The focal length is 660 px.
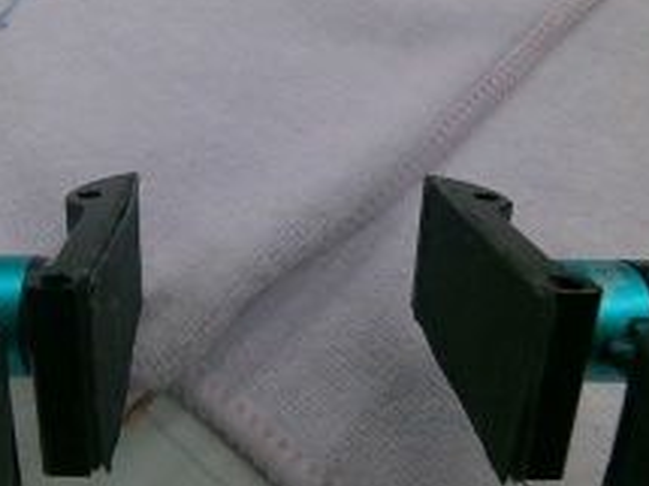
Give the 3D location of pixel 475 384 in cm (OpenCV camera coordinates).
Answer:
(1.8, 1.7, 8.5)

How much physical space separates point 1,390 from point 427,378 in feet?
0.26

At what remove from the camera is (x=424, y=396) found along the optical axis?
4.65 inches

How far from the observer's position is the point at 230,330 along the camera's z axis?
0.12 m

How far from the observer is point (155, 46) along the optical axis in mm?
142

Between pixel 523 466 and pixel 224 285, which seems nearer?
pixel 523 466

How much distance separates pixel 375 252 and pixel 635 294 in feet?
0.17

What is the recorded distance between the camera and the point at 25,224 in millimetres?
99

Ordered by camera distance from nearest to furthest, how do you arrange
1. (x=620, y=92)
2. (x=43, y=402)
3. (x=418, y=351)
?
1. (x=43, y=402)
2. (x=418, y=351)
3. (x=620, y=92)

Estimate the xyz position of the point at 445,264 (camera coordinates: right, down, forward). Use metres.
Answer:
(0.016, 0.003, 0.092)

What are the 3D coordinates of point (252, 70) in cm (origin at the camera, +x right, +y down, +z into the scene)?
(-1.6, -3.8, 14.3)

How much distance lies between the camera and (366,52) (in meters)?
0.15

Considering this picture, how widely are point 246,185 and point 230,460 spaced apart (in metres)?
0.05

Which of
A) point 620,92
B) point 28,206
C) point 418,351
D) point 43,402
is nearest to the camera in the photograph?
point 43,402

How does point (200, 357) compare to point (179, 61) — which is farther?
point (179, 61)

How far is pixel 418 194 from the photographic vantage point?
13.6cm

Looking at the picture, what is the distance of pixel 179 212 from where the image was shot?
0.11 m

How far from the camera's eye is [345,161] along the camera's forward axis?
0.450 ft

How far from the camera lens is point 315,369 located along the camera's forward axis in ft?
0.38

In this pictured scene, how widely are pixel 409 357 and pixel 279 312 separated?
0.02 metres

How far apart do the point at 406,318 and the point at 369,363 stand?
0.01 meters

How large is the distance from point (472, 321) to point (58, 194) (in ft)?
0.22
